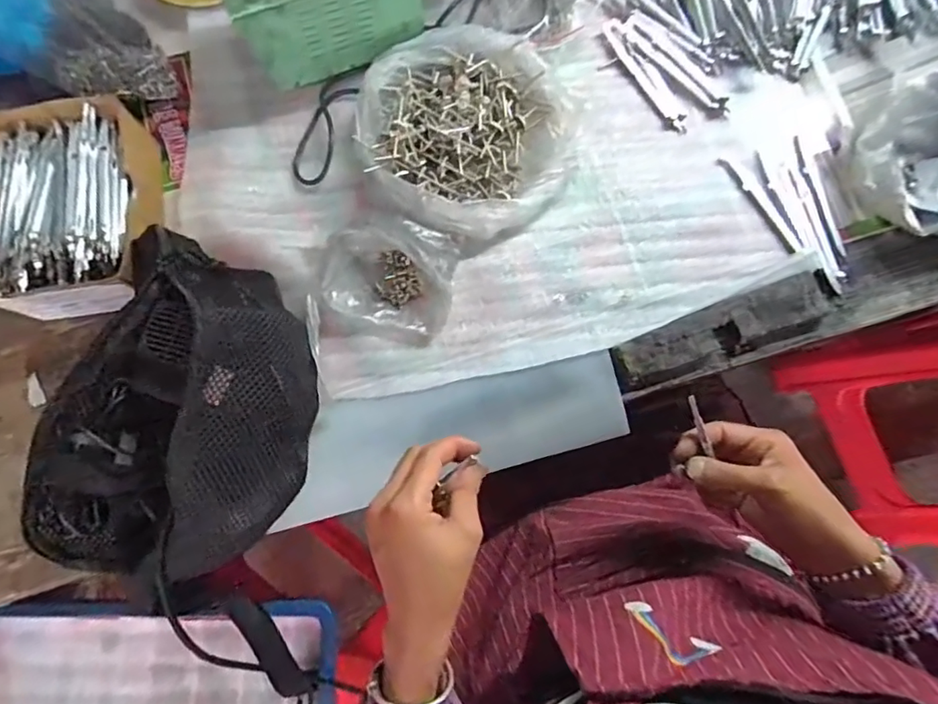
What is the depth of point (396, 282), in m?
0.437
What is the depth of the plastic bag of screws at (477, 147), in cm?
47.5
